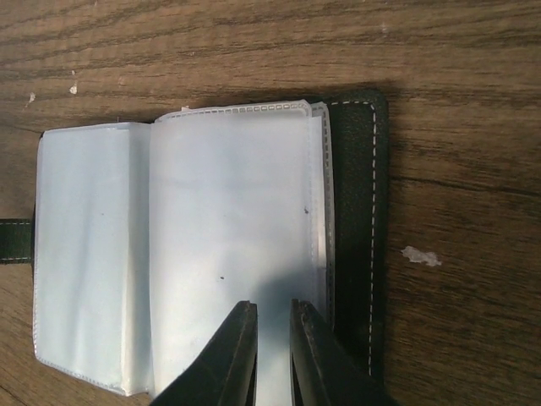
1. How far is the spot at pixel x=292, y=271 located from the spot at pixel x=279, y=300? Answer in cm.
0.9 cm
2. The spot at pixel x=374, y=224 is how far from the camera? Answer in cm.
8.6 cm
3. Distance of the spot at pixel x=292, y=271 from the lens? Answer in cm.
9.0 cm
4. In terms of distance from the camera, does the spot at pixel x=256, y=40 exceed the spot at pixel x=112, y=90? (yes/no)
no
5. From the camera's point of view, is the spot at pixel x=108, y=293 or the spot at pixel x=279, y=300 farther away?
the spot at pixel x=108, y=293
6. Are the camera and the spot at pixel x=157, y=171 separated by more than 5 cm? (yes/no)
yes
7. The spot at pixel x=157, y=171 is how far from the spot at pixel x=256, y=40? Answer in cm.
5.4 cm
